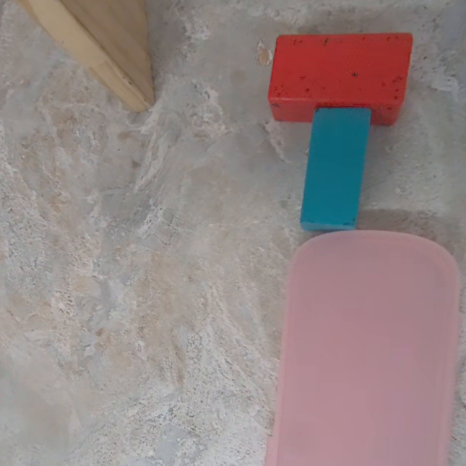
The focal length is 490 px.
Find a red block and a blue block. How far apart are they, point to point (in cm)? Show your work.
Red block: pixel (328, 68), depth ~ 22.1 cm
Blue block: pixel (337, 126), depth ~ 22.3 cm
Offset across the image ~ 2.4 cm
Depth offset = 22.3 - 22.1 = 0.2 cm
Distance = sqrt(offset across the image**2 + depth offset**2) = sqrt(2.4**2 + 0.2**2) = 2.4 cm
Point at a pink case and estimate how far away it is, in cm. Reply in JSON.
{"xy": [371, 330], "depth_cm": 23.3}
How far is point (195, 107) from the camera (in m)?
0.27
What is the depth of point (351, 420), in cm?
23.3
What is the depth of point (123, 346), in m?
0.28
